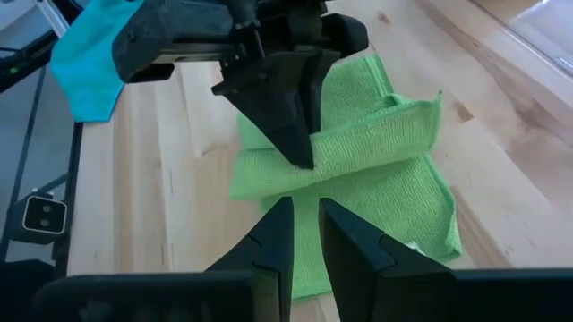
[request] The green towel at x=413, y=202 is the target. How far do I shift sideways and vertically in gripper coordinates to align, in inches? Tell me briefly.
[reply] Shift 3.6 in right and 2.2 in down.
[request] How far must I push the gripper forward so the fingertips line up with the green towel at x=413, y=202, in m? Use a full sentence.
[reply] Measured along the approach axis, the fingertips are short of the green towel at x=413, y=202 by 0.108 m.
